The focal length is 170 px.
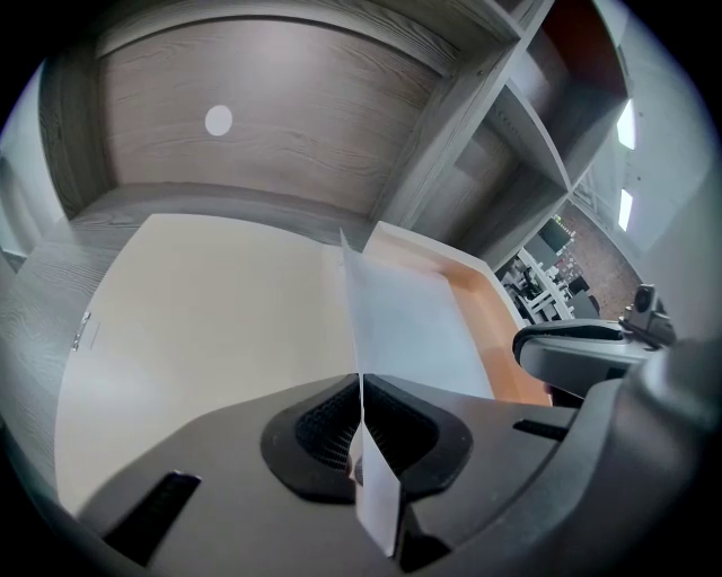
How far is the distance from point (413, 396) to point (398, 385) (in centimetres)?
1.4

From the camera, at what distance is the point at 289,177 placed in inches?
9.84

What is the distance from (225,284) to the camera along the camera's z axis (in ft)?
0.44

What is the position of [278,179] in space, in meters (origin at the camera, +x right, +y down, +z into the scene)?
(-0.140, -0.191, 0.249)

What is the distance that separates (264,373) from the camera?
112 millimetres

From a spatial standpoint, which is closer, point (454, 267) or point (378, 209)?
point (454, 267)

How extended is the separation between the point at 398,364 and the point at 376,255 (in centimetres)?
14.9

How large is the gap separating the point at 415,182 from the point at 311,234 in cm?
15.7

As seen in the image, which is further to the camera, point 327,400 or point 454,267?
point 454,267

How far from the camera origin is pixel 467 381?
0.17m

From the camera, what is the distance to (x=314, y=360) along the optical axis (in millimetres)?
133

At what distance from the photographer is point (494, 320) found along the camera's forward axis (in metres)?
0.24

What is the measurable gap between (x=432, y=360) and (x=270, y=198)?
13.18 inches

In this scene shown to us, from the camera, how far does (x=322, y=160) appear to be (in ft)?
0.78

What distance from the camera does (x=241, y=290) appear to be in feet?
0.46

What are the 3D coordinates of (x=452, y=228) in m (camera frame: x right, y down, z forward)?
(0.230, -0.150, 0.372)
